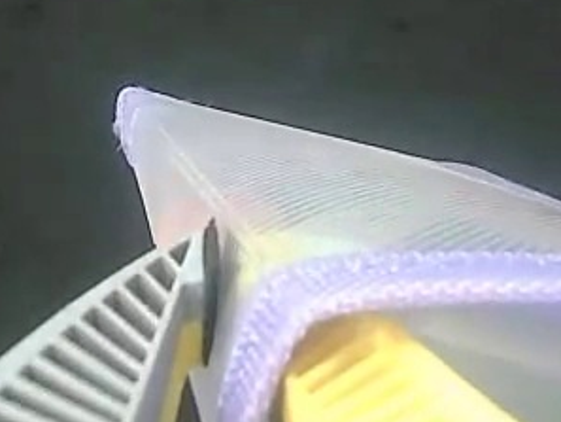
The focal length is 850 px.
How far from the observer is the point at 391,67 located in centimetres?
39.5

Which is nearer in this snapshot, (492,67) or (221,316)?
(221,316)

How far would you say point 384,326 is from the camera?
0.110 meters

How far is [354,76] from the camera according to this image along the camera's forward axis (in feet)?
1.293

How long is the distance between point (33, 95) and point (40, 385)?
0.315 metres

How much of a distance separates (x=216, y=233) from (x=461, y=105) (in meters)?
0.270

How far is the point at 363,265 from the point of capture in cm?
11.3

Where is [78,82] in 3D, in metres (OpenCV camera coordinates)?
(-0.093, -0.059, 0.395)

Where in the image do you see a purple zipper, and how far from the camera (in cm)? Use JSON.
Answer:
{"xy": [512, 279], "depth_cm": 11.6}

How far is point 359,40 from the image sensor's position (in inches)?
15.78

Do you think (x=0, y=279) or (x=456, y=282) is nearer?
(x=456, y=282)

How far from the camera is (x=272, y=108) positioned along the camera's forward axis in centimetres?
38.8

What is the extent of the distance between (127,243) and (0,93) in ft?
0.316

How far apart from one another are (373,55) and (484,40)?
0.055 m

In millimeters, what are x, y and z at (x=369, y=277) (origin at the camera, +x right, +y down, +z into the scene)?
(12, 9, 112)

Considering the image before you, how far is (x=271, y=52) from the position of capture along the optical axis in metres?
0.399

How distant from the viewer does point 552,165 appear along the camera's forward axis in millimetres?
376
